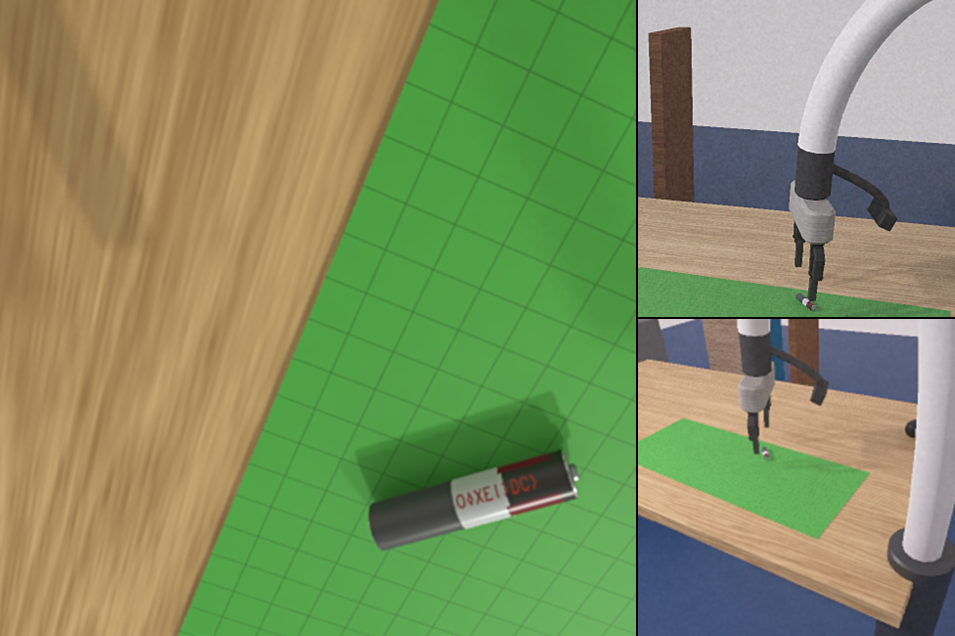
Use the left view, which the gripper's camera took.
The spot at (534, 435) is how far from the camera? No need to be exact. Tell me briefly.

6 inches from the camera.

Looking at this photo, what's the depth of the spot at (21, 577)? No need to be exact. Tell me briefly.

Roughly 7 inches.

What is the distance between the camera and the battery at (474, 500)? No need to be exact. Tell me briefly.

Close to 6 inches.

What depth does the camera see the spot at (104, 30) at? No need to be exact. Tell me briefly.

Around 5 inches.

Compute the depth of the spot at (375, 288) in camera coordinates. No need to be exact. Answer in a sentence.

It's about 5 inches away.

how far apart the spot at (104, 30) and the battery at (474, 500)
No need to be exact. Tell me briefly.

About 4 inches.

What's the distance between the spot at (375, 288) and the spot at (561, 414)? No need to be exact. Tell me briefly.

About 2 inches apart.

